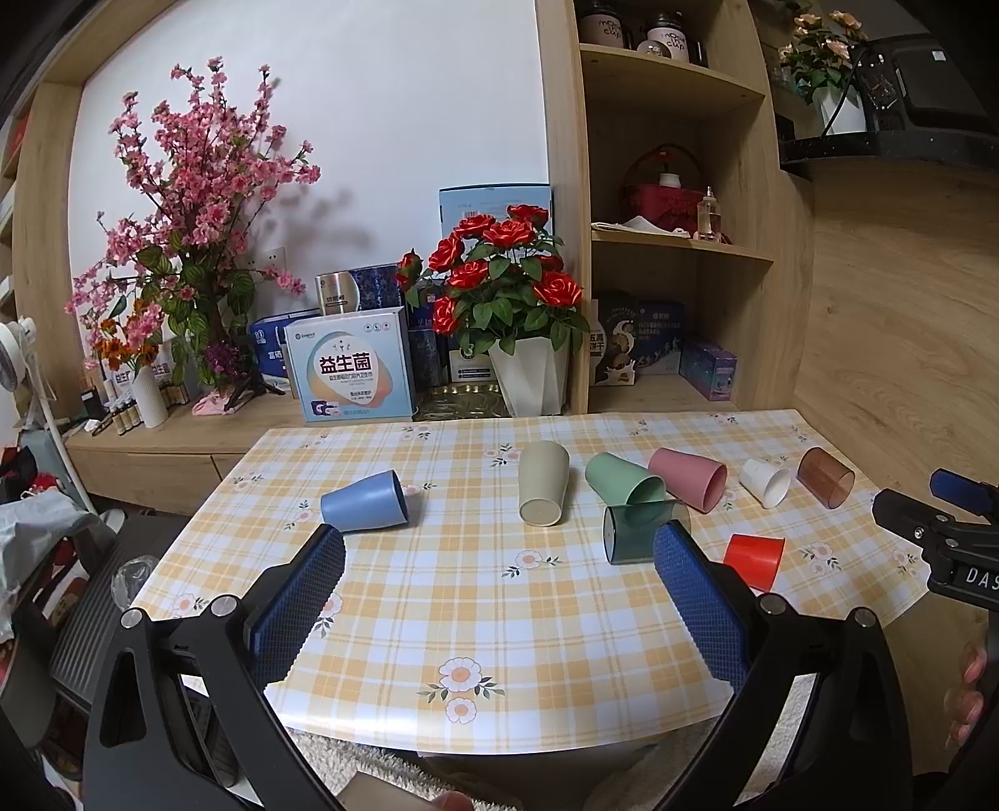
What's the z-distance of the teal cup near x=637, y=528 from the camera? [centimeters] 38.2 centimeters
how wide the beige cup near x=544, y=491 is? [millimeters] 65 millimeters
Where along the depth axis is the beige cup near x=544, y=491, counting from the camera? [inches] 18.3 inches
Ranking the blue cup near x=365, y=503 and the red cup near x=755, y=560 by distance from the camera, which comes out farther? the blue cup
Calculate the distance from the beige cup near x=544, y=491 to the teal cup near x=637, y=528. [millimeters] 127 millimeters
